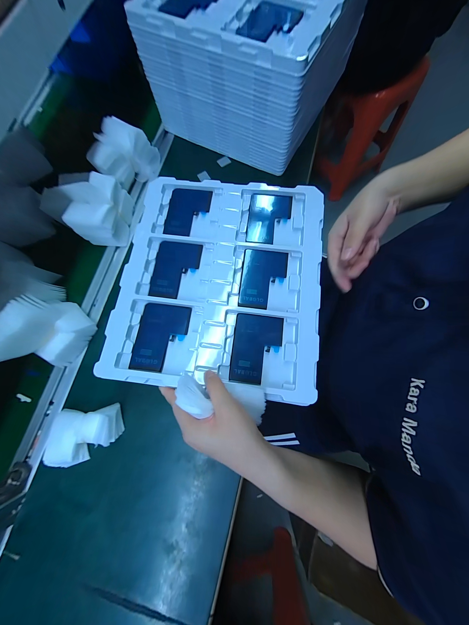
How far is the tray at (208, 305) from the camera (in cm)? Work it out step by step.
Edges: (94, 365), (316, 365)
Physical size ~ 32.1 cm
Apparent size = 316 - 94 = 222 px
Focal length ~ 200 px
Depth = focal length * physical size / apparent size = 200 * 32.1 / 222 = 28.9 cm
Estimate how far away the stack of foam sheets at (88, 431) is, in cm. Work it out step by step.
Edges: (49, 431), (124, 430)
Physical size ~ 11.0 cm
Apparent size = sqrt((124 - 49)**2 + (431 - 430)**2) = 75 px
Depth = focal length * physical size / apparent size = 200 * 11.0 / 75 = 29.3 cm
